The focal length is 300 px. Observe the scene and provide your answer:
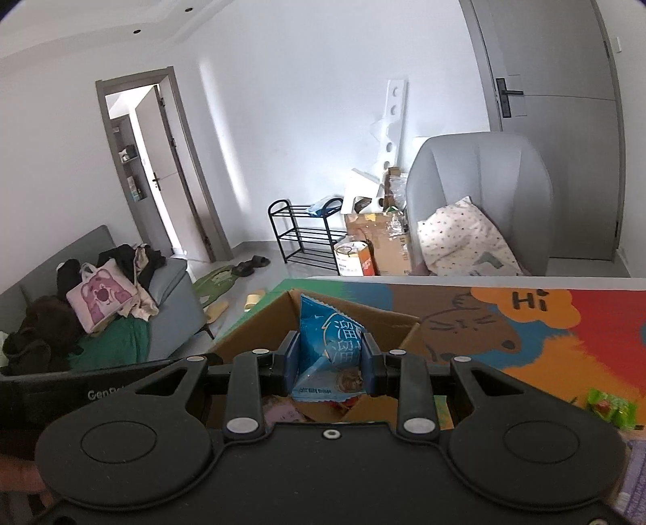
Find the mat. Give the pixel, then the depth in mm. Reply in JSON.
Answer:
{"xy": [545, 343], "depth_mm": 276}

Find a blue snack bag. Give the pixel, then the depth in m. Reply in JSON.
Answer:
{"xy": [329, 343], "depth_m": 0.129}

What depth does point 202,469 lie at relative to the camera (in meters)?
0.042

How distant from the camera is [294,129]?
2087 millimetres

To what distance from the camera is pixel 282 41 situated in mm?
1739

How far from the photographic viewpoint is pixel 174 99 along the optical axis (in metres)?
2.225

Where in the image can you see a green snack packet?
(610, 408)

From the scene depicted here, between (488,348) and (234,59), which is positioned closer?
(488,348)

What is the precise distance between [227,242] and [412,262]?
1875mm

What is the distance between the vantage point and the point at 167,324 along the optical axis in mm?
1442

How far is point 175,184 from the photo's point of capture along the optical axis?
273.2cm

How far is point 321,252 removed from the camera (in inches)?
95.83

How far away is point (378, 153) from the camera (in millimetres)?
1872

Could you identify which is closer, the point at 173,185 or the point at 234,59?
the point at 234,59

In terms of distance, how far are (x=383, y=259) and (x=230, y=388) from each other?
6.016 feet

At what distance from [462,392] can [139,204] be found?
13.683ft

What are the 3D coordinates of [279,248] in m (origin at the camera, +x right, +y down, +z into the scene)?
(-0.480, -0.163, 2.710)

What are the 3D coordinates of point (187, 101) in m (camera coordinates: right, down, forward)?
(-1.392, -1.587, 2.344)

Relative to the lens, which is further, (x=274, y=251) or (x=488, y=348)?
(x=274, y=251)

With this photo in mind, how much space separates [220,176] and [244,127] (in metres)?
0.596
